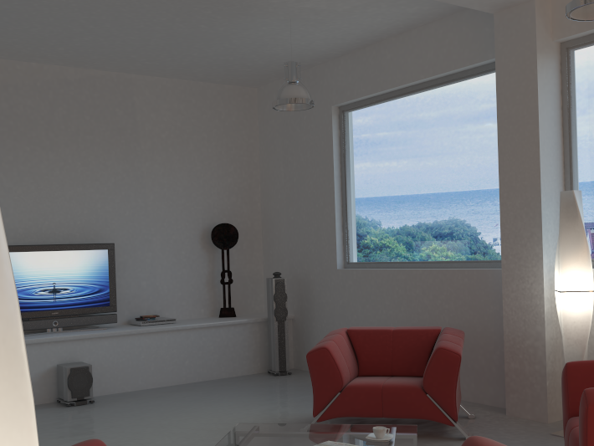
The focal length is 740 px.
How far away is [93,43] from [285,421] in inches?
160

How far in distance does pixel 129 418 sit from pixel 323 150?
146 inches

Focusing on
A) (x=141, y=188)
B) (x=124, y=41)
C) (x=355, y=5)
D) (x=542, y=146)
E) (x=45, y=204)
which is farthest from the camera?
(x=141, y=188)

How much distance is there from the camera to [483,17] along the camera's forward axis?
658 cm

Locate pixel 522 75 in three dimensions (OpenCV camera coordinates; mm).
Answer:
(1783, -1162, 5997)

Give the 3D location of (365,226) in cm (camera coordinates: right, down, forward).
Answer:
(73, 4, 802)

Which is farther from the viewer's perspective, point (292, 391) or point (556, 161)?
point (292, 391)

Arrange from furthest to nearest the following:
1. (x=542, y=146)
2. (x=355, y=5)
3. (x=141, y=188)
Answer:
(x=141, y=188), (x=355, y=5), (x=542, y=146)

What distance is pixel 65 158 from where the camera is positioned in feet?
26.3

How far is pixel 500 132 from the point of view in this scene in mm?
6167

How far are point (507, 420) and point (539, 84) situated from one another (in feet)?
8.74

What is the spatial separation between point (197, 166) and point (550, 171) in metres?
4.41

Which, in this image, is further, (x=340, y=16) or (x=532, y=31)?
(x=340, y=16)

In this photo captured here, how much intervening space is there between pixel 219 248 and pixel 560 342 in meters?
4.43

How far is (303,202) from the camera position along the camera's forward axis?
8715 millimetres

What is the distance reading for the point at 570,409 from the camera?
14.4 ft

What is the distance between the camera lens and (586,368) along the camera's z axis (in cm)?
445

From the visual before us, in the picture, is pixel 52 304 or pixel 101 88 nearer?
pixel 52 304

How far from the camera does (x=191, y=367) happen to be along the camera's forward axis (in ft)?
26.5

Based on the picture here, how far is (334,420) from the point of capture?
19.9 feet

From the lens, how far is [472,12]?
6.67 m

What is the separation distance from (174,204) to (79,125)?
1403 millimetres

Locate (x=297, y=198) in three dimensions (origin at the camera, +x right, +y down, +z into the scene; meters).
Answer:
(0.00, -0.28, 8.82)
